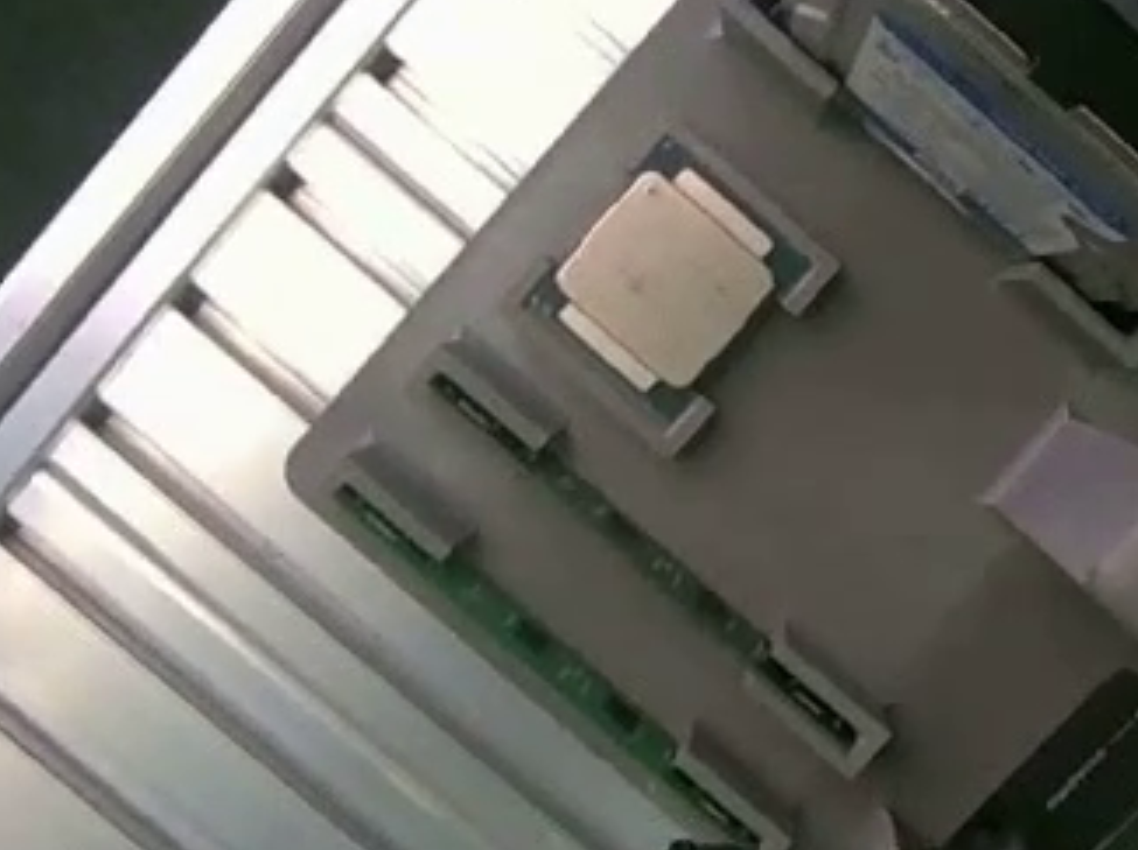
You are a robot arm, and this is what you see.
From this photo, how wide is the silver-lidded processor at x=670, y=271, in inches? 1.7 inches
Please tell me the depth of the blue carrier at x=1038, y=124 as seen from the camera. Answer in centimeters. 22.0 centimeters
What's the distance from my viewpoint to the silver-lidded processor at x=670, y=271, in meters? 0.335 meters
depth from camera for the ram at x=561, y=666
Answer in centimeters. 34.4 centimeters
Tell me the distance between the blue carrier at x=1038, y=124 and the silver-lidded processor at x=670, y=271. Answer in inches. 5.3 inches
